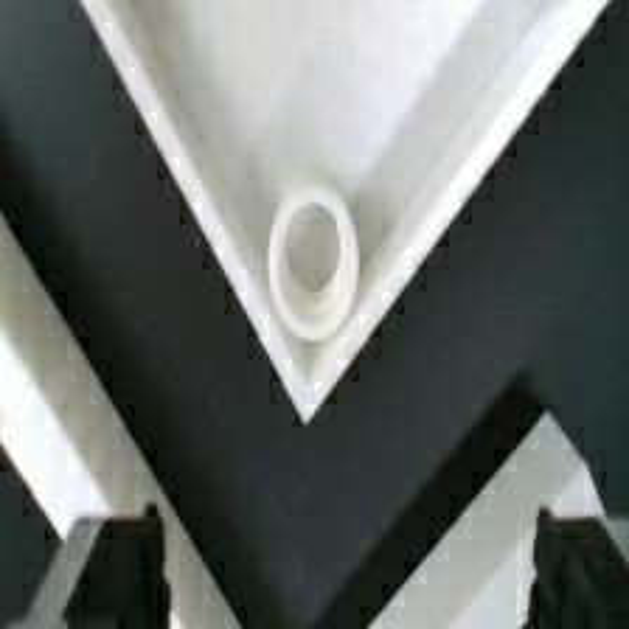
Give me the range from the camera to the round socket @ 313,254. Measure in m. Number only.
0.178
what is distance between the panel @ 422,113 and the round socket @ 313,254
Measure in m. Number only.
0.053
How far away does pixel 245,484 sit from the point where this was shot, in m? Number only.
0.199
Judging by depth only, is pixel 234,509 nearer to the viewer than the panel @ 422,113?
no
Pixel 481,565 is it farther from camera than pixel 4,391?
yes
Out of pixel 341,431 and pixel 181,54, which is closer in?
pixel 181,54
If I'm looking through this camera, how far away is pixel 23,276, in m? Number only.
0.174
